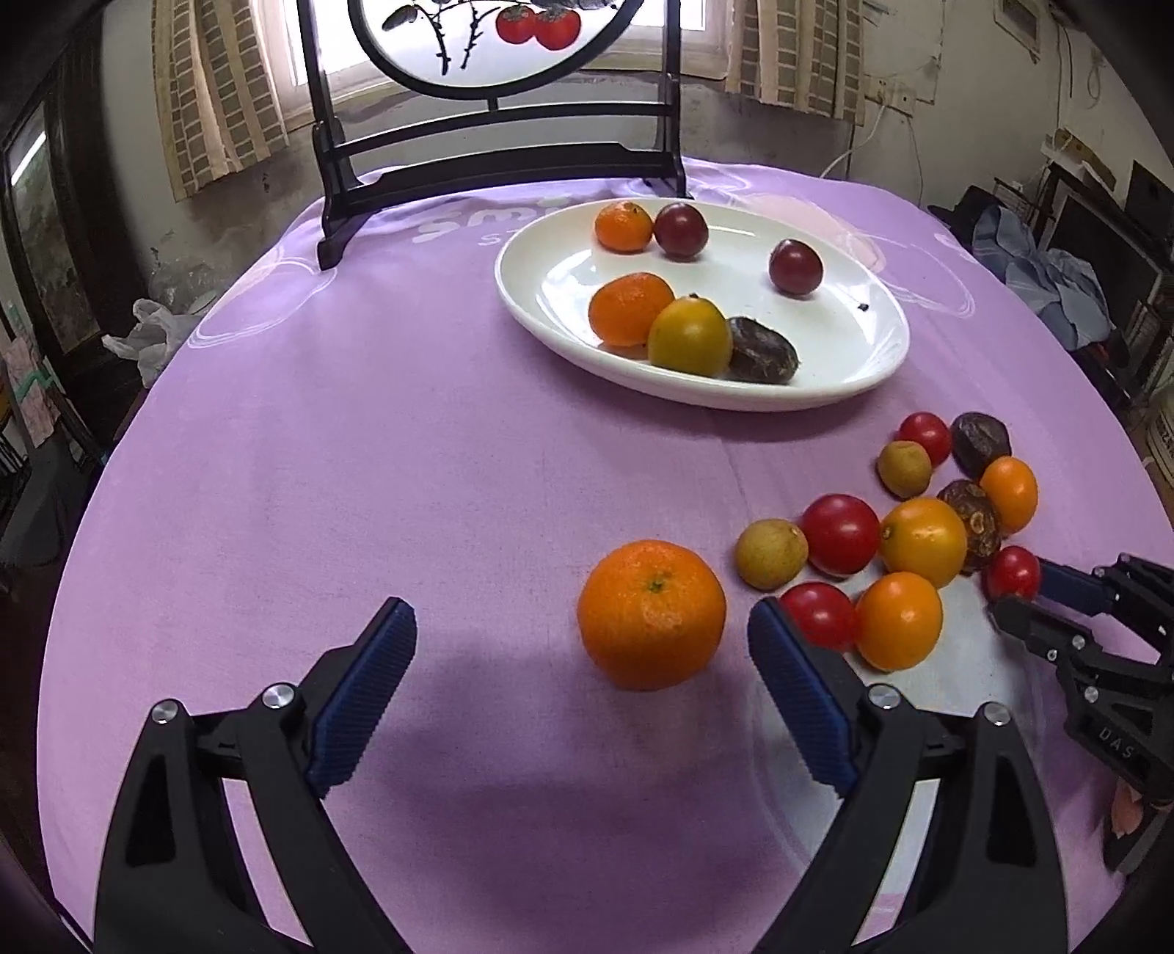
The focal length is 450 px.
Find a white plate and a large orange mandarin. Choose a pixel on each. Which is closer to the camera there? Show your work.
White plate: at (552, 266), depth ≈ 27.5 cm
Large orange mandarin: at (650, 604), depth ≈ 11.8 cm
Depths: 11.8 < 27.5
Closer to the camera: large orange mandarin
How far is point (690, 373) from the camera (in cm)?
18.3
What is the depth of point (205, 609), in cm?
14.3
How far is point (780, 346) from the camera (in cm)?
19.3
